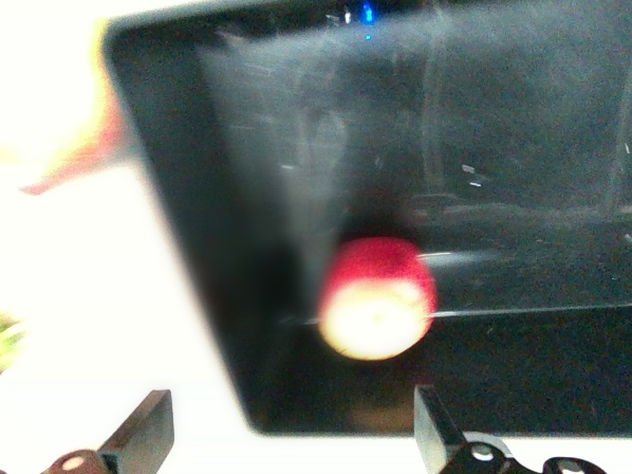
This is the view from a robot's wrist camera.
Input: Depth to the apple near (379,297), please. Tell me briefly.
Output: Estimated at 9 in.
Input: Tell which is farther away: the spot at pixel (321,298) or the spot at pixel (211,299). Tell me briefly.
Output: The more distant is the spot at pixel (321,298).
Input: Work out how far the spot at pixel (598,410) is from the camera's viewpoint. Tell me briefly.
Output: It's 10 in away.
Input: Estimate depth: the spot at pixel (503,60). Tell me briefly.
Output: Roughly 8 in.
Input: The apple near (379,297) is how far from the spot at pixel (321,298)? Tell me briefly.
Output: About 4 in apart.
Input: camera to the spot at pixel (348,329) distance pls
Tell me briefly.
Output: Maybe 10 in.
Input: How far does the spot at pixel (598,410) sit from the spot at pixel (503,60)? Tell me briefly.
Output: Approximately 9 in.
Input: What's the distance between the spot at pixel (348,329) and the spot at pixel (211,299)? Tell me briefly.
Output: It comes to 3 in.
